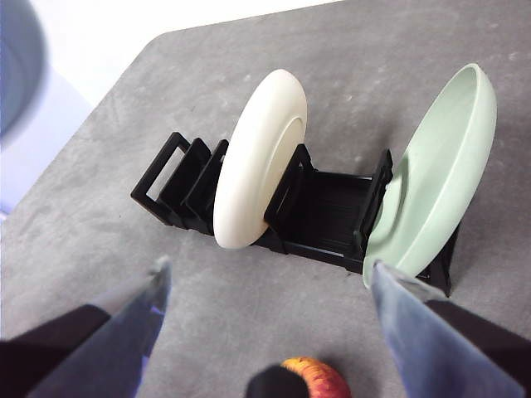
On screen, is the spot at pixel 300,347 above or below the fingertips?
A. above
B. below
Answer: B
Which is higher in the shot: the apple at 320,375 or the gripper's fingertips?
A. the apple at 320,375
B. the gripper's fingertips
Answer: B
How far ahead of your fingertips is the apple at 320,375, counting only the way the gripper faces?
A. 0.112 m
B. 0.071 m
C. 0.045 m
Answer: A
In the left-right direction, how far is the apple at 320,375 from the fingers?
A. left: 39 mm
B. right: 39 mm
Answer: B
